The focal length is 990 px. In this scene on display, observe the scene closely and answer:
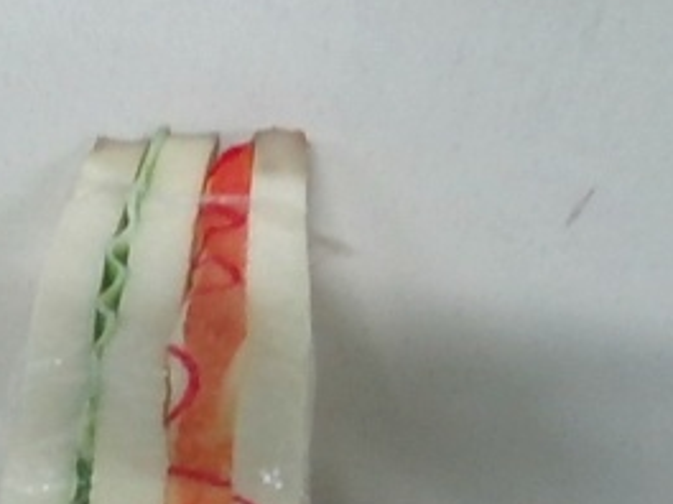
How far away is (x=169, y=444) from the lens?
15.6 cm

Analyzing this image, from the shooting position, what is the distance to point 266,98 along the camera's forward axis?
21.2 centimetres

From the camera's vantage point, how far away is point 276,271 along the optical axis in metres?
0.176

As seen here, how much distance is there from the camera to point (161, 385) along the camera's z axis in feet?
0.525

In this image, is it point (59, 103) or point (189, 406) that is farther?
point (59, 103)

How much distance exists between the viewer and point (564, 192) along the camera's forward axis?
0.717 feet

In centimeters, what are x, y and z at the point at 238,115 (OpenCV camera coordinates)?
(-2.1, -2.8, 21.2)

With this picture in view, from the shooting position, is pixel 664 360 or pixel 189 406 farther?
pixel 664 360

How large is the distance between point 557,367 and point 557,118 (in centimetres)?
5.3

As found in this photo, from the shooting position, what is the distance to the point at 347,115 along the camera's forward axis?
0.700 feet

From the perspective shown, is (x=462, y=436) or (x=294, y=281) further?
(x=462, y=436)

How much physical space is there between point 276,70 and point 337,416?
76 mm

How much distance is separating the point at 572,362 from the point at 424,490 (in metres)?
0.043

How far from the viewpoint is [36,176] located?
0.689ft

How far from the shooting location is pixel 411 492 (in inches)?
8.80

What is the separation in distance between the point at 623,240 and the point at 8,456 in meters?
0.136

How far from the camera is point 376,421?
8.70 inches

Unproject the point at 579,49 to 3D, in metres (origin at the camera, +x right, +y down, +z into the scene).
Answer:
(0.048, -0.040, 0.215)

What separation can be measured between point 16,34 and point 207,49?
0.040 meters

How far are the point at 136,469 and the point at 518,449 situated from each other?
0.102m

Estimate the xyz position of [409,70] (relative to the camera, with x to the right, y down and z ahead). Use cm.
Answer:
(1.4, -3.7, 21.3)
